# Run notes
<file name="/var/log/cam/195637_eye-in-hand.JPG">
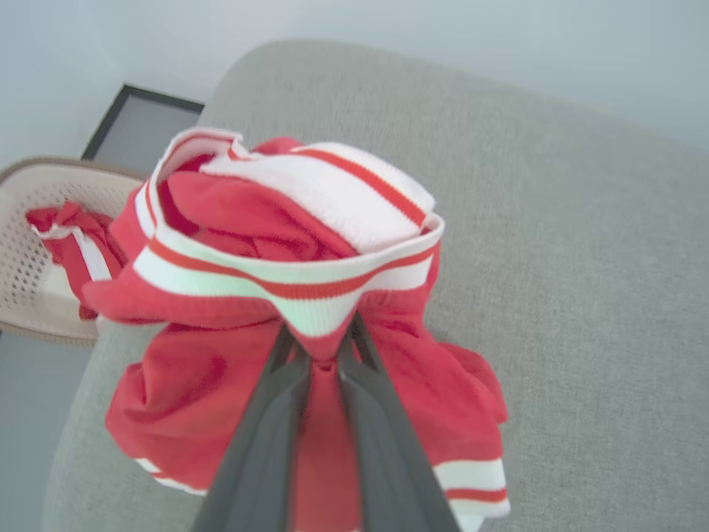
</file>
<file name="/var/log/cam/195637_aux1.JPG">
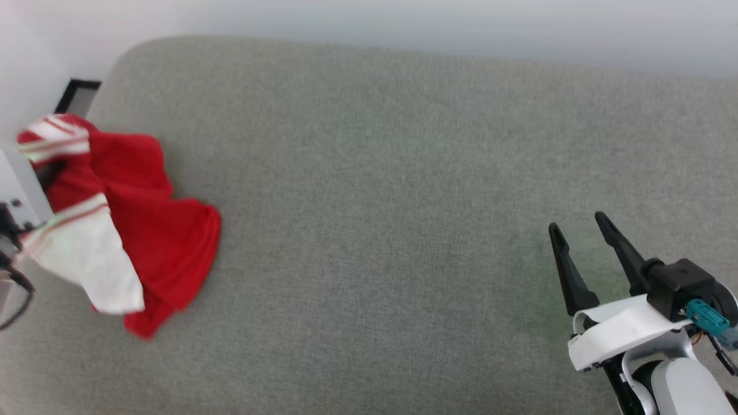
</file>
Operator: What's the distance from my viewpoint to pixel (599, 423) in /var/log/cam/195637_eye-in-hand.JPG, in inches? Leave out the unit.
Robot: 10.1
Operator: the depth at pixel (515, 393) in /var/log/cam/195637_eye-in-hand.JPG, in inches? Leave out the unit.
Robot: 10.1
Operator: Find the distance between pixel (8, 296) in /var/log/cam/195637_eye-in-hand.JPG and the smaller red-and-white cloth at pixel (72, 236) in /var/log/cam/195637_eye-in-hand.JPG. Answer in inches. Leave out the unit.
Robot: 4.6
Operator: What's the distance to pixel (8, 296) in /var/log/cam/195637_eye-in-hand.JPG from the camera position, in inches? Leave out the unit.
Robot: 18.5
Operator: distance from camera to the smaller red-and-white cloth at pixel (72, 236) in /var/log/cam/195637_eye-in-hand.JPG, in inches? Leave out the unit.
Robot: 20.1
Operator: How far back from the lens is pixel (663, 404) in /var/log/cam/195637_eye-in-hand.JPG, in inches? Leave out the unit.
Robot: 10.4
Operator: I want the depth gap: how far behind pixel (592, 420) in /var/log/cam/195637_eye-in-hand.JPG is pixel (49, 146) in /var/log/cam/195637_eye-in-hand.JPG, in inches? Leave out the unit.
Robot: 10.8
